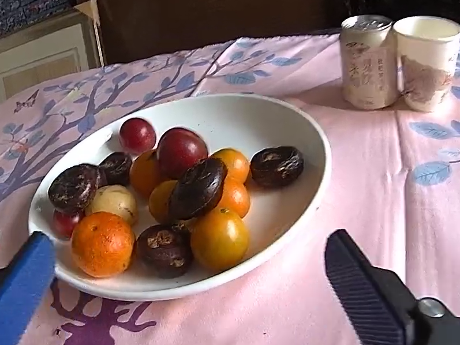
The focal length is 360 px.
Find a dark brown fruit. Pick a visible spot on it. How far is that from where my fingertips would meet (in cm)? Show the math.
Where the fingertips would meet: pixel (194, 234), depth ≈ 12.9 cm
Dark brown fruit: pixel (276, 166), depth ≈ 26.2 cm
Forward = object depth − fingertip depth = 26.2 − 12.9 = 13.3 cm
Right of the fingertips ≈ 6.3 cm
Down from the fingertips ≈ -1.4 cm
Total distance = √(forward² + right² + down²) = √(13.3² + 6.3² + (-1.4)²) = 14.8 cm
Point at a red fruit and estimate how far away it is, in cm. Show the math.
Location: (180, 147)
Opposite edges: (159, 164), (198, 135)
Size in the image = √((198 − 159)² + (164 − 135)²) = 49 px
True size ≈ 3.6 cm
Depth = focal length × true size ÷ size in the image = 360 × 3.6 ÷ 49 = 26.4 cm
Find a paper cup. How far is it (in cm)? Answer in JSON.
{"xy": [427, 41], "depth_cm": 26.1}
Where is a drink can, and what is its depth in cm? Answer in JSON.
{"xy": [366, 36], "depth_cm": 30.5}
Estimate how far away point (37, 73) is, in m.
1.293
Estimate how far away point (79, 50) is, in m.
1.225
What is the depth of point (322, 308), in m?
0.183
